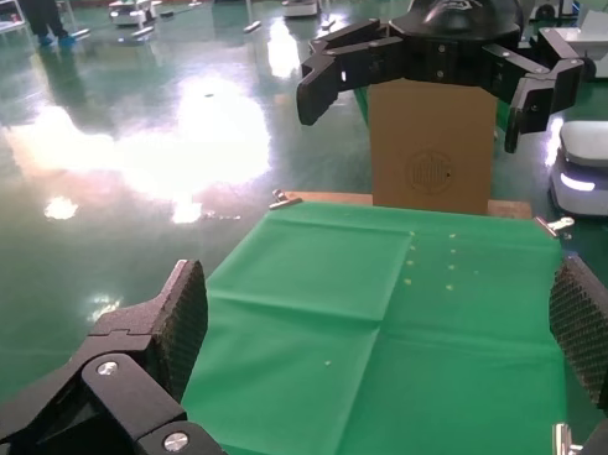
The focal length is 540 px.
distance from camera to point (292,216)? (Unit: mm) ~1188 millimeters
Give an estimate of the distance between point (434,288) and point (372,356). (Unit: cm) ~20.6 centimeters
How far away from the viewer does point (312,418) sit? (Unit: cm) ~71.3 centimeters
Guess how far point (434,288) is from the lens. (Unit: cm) ~94.2 centimeters
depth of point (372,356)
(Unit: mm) ~807 millimeters
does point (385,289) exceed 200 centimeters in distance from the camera no
